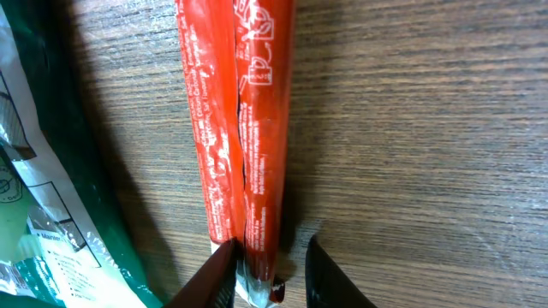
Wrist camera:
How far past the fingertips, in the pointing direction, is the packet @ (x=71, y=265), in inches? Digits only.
0.7
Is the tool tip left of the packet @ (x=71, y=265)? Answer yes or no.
No
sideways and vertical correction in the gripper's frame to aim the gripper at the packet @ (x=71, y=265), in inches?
3.5 to the left, 1.0 down
